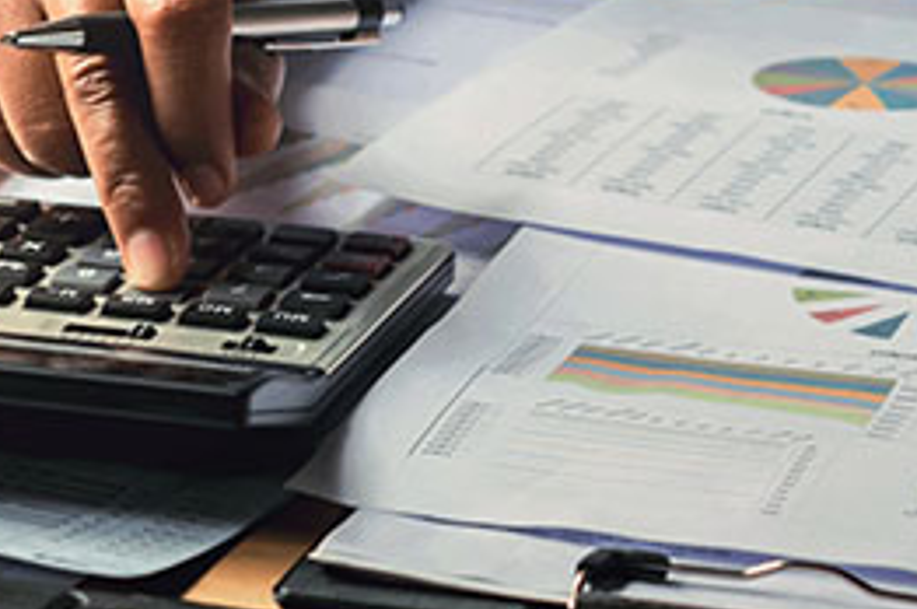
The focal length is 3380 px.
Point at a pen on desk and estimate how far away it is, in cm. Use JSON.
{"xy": [243, 26], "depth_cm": 113.4}
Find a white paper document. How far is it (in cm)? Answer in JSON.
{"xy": [834, 421], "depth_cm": 99.1}
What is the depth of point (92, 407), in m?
0.954
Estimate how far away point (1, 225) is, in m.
1.058
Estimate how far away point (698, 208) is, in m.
1.148
